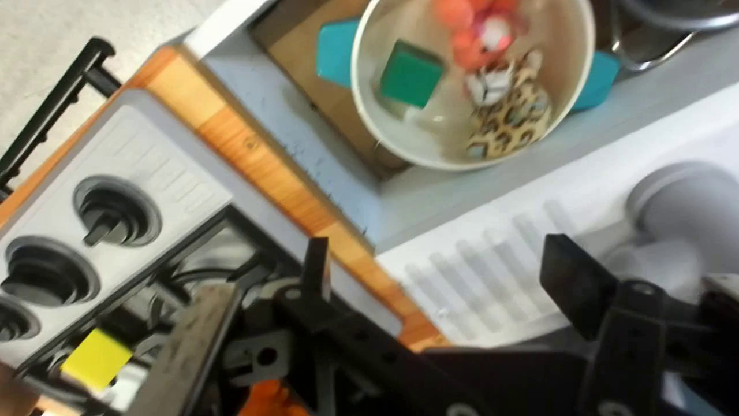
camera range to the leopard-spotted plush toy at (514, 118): 24.3 cm
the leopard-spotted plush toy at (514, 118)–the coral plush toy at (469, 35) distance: 5.4 cm
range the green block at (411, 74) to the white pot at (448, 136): 4.5 cm
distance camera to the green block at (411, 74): 25.7 cm
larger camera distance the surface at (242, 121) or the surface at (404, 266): the surface at (404, 266)
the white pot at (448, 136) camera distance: 26.9 cm
